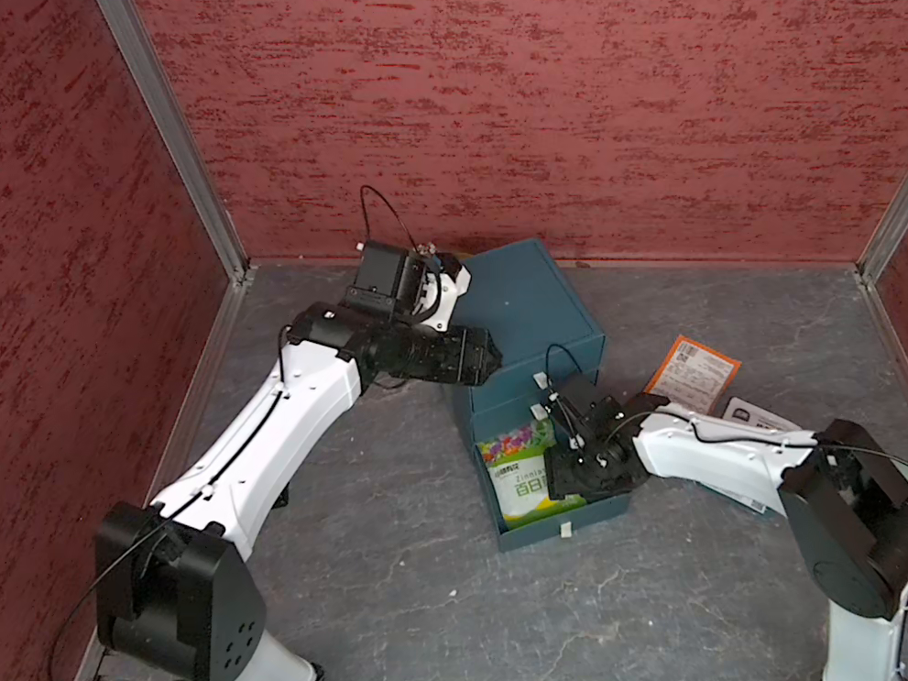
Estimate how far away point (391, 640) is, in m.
0.823
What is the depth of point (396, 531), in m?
0.915
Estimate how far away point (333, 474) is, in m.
0.965
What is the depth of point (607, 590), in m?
0.863
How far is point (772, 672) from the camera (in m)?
0.805
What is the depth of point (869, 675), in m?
0.594
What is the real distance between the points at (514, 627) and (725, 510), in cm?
33.4
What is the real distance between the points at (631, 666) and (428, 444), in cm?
40.9
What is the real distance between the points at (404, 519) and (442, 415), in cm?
17.6
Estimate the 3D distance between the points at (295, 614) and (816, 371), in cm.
86.2
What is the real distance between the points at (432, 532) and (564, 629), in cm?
21.8
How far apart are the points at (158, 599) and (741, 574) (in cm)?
69.7
